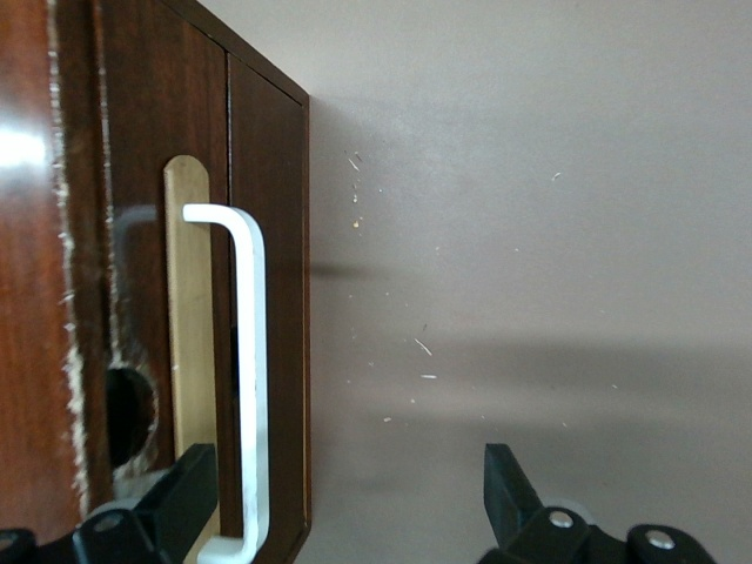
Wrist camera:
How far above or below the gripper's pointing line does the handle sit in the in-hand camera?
down by 1.9 centimetres
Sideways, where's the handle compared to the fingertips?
left by 4.5 centimetres
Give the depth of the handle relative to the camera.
19.5 centimetres
